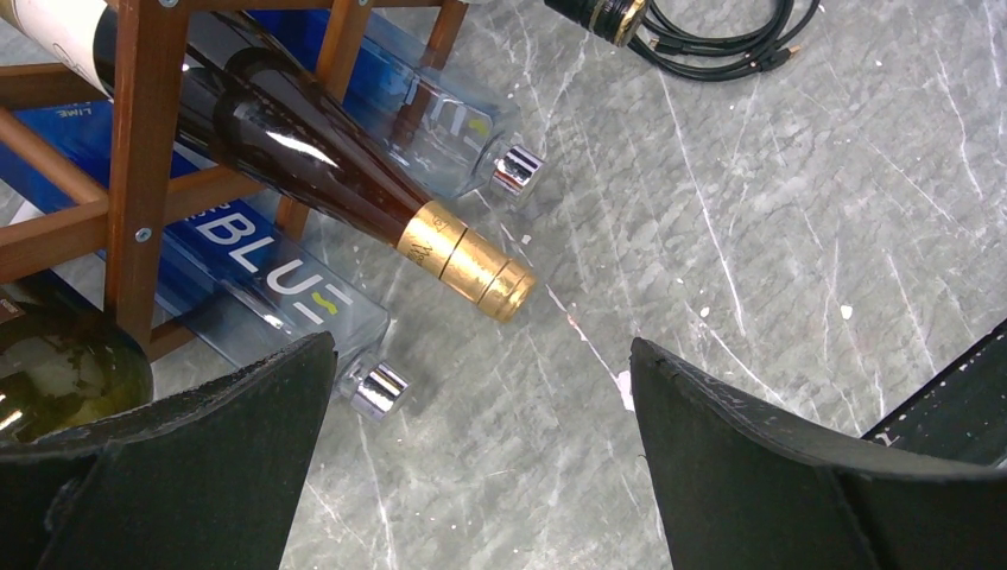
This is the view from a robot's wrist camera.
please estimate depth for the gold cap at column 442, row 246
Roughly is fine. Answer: 23 centimeters
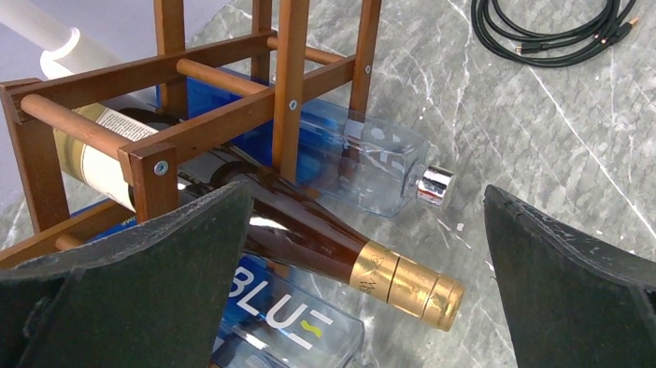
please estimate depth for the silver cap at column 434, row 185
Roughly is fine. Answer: 31 centimeters
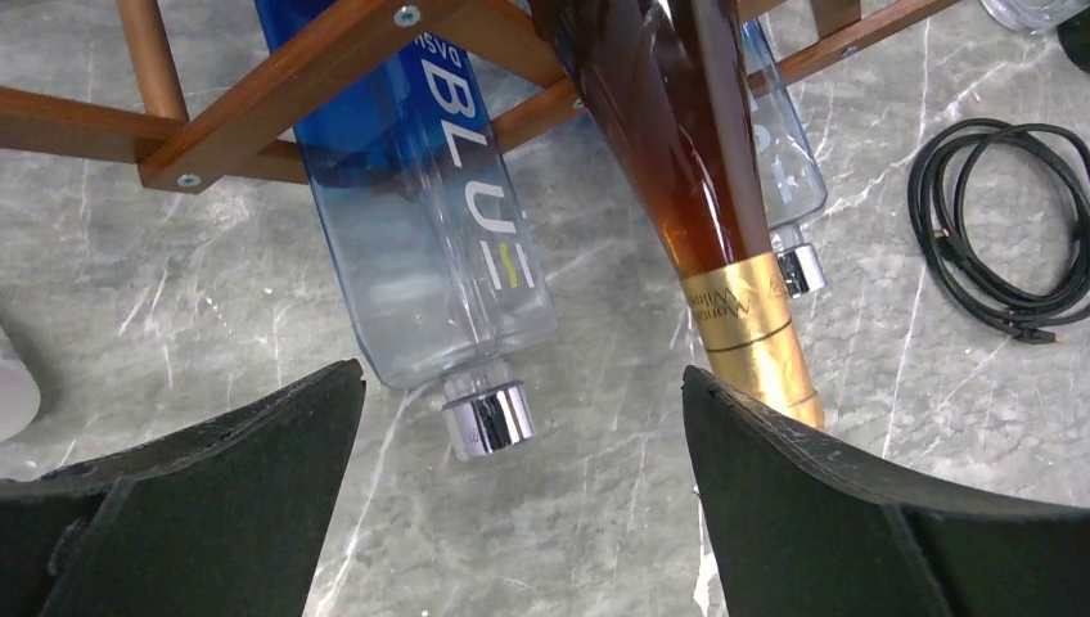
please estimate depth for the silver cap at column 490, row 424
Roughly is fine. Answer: 21 centimeters
